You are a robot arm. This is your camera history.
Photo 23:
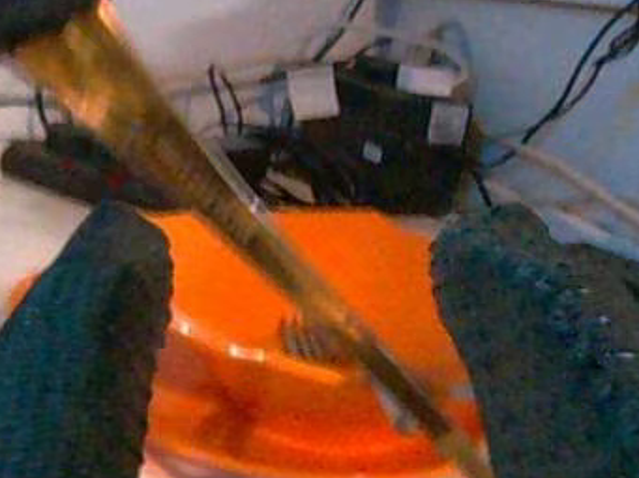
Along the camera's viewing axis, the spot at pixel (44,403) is 6.1 cm out.
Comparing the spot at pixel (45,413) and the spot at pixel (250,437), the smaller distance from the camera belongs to the spot at pixel (45,413).
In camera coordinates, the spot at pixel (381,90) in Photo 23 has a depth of 63.3 cm.
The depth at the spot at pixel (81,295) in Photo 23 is 7.3 cm.
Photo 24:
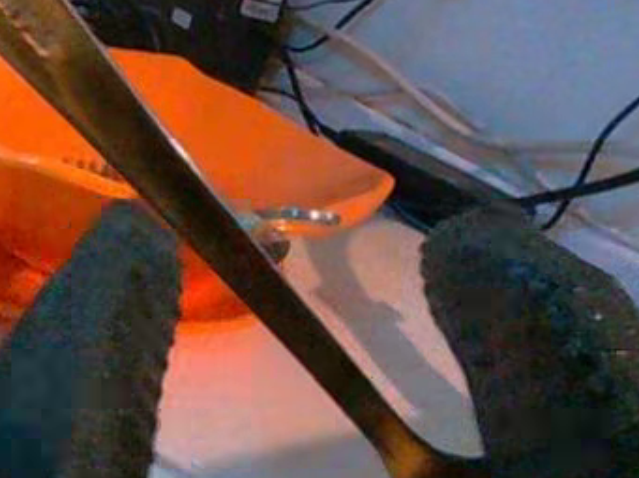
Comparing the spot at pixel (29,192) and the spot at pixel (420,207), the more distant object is the spot at pixel (420,207).
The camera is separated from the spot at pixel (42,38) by 8.7 cm.
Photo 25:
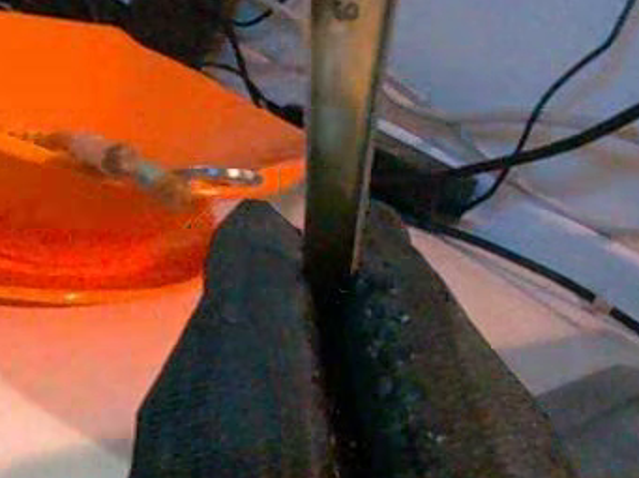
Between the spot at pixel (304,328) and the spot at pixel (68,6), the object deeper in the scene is the spot at pixel (68,6).
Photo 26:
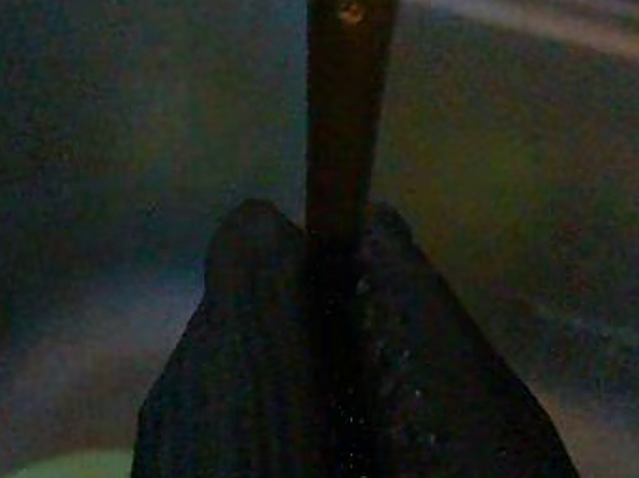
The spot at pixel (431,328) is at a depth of 7.2 cm.
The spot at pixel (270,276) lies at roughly 7.5 cm from the camera.
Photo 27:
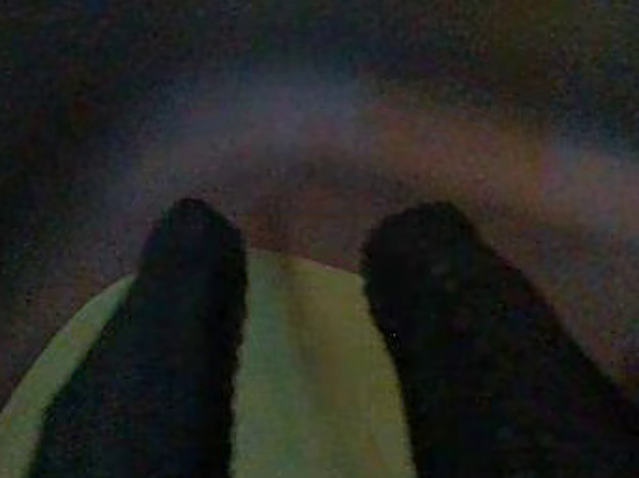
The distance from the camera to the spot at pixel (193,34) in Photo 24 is 56.5 cm.
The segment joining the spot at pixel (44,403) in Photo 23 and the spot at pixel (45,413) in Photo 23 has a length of 0.1 cm.
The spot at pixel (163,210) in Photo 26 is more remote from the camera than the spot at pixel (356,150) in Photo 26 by 20.9 cm.
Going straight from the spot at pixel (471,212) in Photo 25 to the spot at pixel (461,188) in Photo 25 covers 2.3 cm.
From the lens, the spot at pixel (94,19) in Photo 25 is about 47.9 cm away.
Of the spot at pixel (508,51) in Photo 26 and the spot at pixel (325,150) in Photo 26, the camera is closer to the spot at pixel (325,150) in Photo 26.
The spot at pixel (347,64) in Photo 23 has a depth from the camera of 67.4 cm.
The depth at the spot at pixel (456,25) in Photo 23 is 73.3 cm.
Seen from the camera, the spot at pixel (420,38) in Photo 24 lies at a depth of 53.9 cm.
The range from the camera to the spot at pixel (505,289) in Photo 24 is 8.5 cm.
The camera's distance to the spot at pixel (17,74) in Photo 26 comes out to 21.9 cm.
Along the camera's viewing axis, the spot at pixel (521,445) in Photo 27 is 6.3 cm out.
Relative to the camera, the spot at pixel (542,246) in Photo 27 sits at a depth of 23.0 cm.
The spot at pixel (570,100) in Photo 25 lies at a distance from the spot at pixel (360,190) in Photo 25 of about 39.9 cm.
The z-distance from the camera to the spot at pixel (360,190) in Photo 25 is 7.3 cm.
